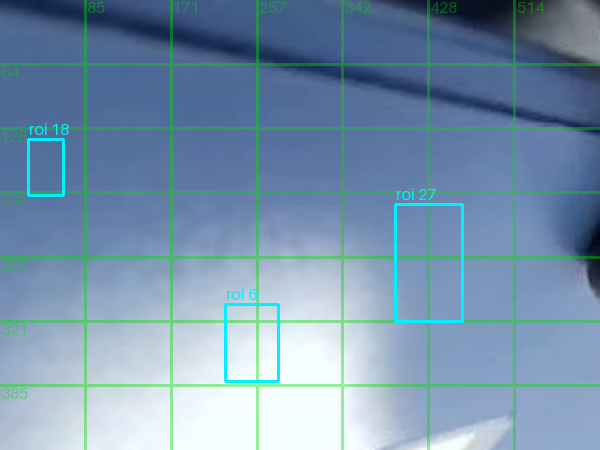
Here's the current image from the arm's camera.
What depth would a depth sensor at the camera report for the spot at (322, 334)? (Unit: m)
approx. 0.075 metres

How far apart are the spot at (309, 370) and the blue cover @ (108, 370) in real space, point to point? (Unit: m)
approx. 0.022 metres

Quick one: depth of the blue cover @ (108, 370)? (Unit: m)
approx. 0.068 metres

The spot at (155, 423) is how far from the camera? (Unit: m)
approx. 0.075 metres

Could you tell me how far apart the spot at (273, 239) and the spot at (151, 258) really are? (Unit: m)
approx. 0.011 metres

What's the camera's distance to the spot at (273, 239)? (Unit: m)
approx. 0.063 metres

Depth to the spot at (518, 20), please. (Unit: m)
approx. 0.064 metres

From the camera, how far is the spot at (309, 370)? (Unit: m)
approx. 0.078 metres

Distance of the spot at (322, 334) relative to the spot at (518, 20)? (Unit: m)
approx. 0.041 metres

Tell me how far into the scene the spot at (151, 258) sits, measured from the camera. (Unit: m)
approx. 0.060 metres

